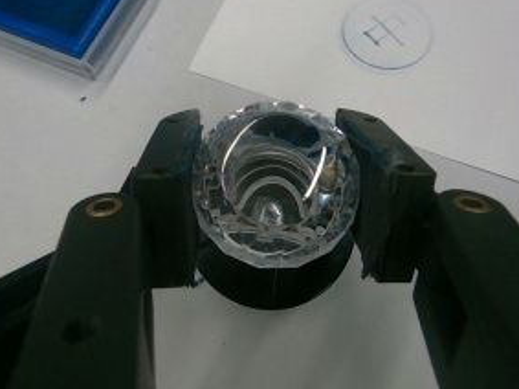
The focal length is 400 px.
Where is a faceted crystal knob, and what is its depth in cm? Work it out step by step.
Position in the image: (276, 166)
Edge pixels: (276, 103), (276, 266)
Size in pixels = 266 - 103 = 163 px
Real size ≈ 4.0 cm
Distance = focal length × real size / size in pixels = 400 × 4.0 / 163 = 9.8 cm
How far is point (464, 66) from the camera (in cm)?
16.8
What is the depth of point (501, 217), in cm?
7.3
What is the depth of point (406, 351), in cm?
13.6
